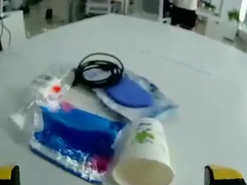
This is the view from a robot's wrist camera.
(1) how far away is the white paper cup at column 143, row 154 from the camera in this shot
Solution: 152mm
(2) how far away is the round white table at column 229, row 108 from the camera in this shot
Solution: 331mm
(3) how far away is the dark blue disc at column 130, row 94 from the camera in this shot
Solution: 320mm
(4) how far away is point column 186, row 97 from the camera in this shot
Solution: 349mm
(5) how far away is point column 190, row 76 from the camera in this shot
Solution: 437mm
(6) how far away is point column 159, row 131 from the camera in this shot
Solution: 196mm
